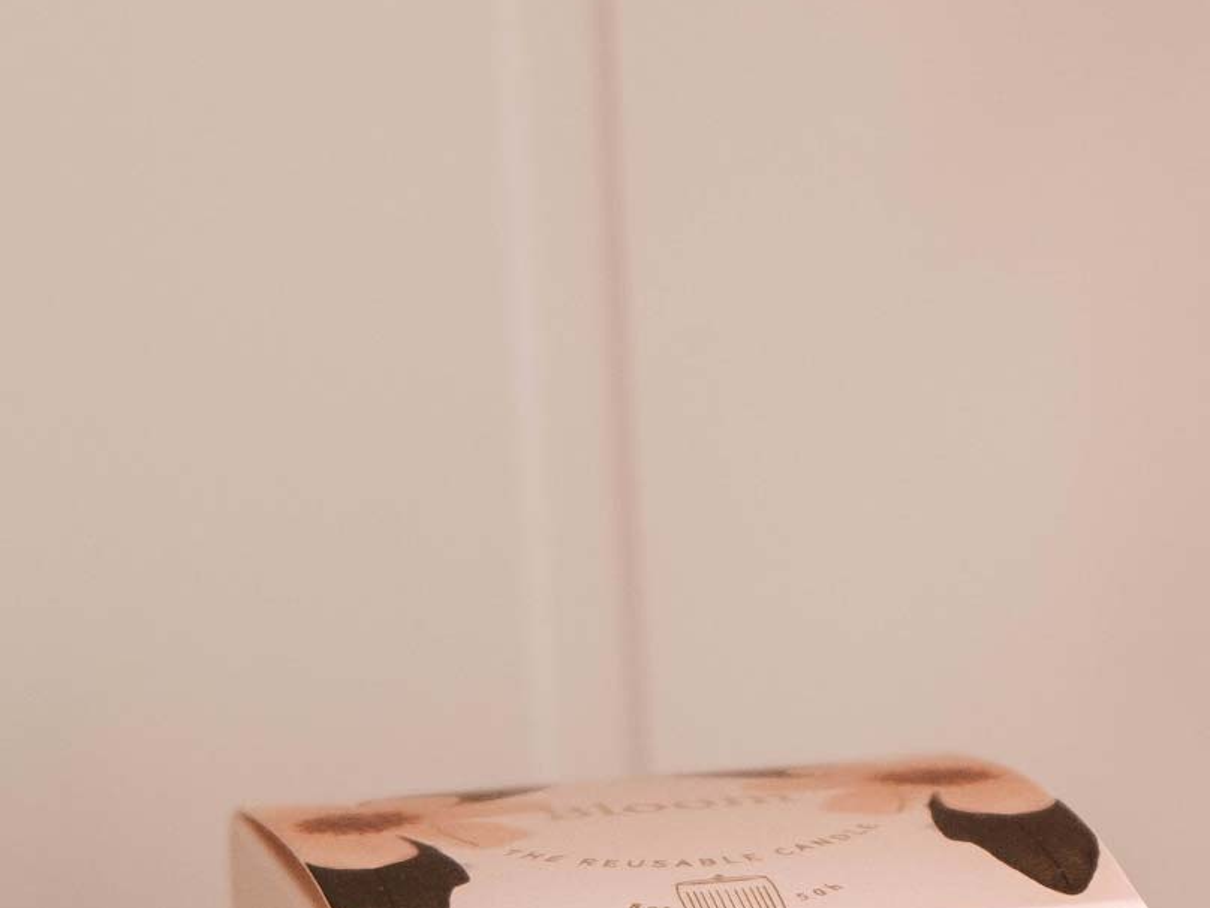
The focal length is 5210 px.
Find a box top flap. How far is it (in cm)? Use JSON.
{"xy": [688, 857], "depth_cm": 55.8}
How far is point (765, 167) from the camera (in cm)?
74.1
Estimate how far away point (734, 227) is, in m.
0.742
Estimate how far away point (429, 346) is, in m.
0.742
